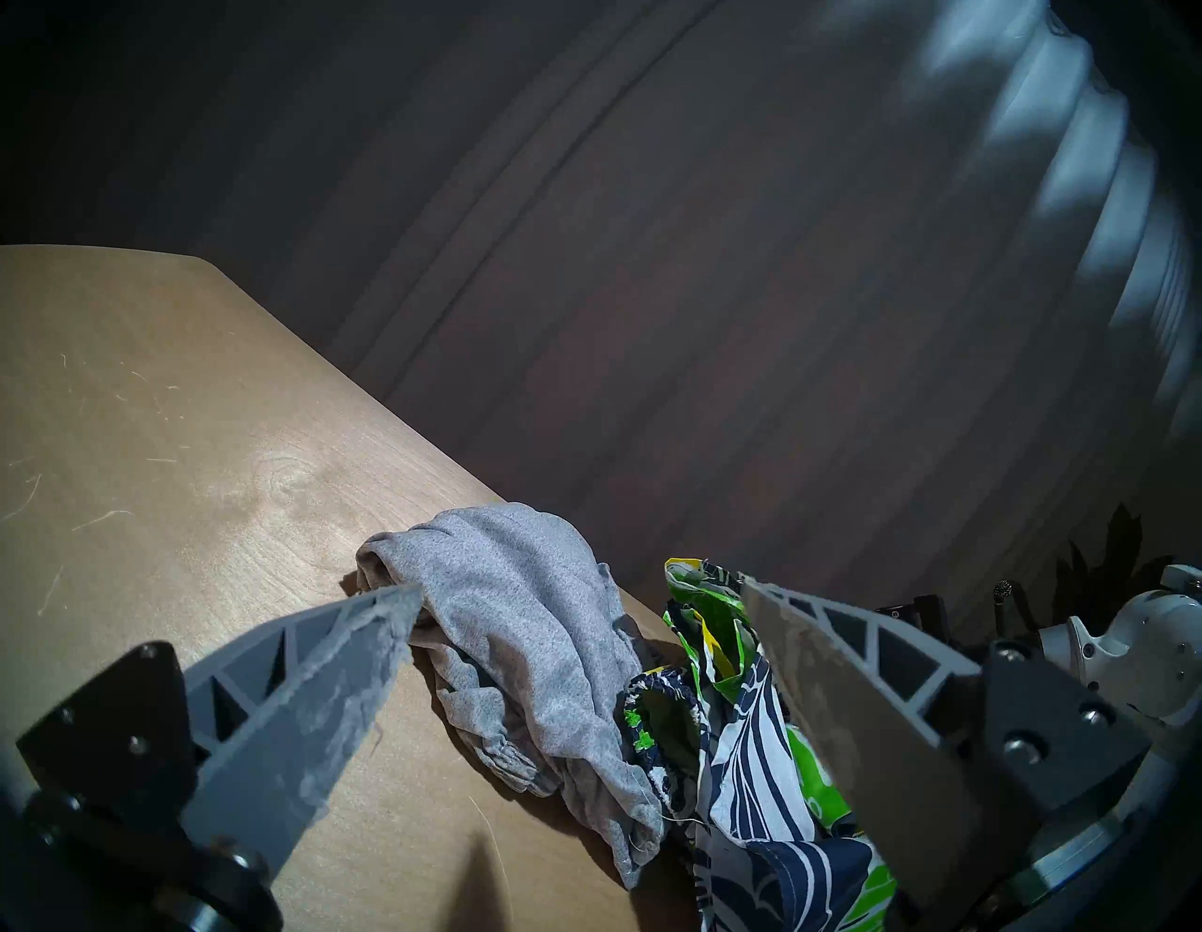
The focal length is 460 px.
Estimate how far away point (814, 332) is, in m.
0.916
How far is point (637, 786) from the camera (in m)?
0.191
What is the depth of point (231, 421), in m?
0.251
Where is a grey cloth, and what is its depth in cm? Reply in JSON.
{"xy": [532, 652], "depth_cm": 20.5}
